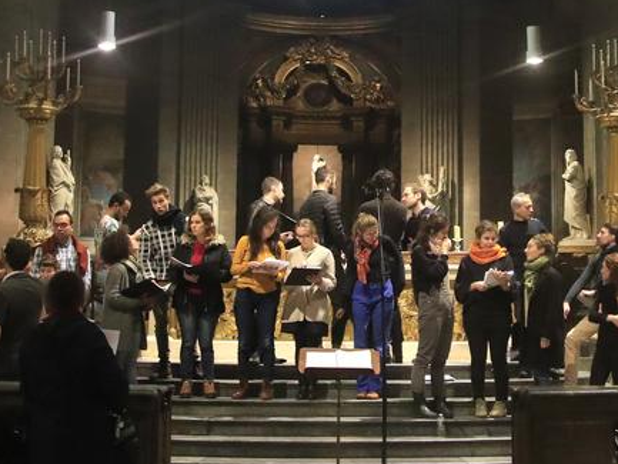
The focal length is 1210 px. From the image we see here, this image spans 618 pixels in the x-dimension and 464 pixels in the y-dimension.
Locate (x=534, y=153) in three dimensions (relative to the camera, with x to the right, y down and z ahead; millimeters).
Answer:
(4931, -1732, 26609)

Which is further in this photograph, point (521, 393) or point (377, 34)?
point (377, 34)

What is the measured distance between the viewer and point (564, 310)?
9555mm

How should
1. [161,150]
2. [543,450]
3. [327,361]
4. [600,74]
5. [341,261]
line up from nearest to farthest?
1. [543,450]
2. [327,361]
3. [341,261]
4. [600,74]
5. [161,150]

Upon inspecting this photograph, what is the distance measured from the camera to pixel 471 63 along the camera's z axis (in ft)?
76.2

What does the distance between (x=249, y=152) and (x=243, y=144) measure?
0.21m

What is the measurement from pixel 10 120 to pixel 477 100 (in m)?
9.65

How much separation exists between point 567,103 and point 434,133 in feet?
12.6

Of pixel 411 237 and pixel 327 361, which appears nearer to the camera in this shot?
pixel 327 361

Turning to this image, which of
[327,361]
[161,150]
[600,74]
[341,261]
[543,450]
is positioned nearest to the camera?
[543,450]

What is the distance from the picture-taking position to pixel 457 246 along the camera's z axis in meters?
20.8

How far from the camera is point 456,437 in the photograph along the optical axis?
9.22 metres

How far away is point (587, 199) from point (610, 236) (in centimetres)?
1088

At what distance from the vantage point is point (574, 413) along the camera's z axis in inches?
221

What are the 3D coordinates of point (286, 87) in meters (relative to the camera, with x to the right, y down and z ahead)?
(-0.50, -3.16, 26.34)

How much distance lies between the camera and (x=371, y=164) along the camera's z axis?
88.1 feet

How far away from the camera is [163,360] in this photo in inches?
402

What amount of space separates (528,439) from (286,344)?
1042 cm

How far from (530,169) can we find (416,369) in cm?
1776

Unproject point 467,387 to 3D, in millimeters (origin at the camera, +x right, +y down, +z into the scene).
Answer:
(1385, 1354, 10788)

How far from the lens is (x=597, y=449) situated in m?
5.63

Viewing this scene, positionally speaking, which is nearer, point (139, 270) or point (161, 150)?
point (139, 270)

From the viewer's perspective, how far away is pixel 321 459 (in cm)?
892
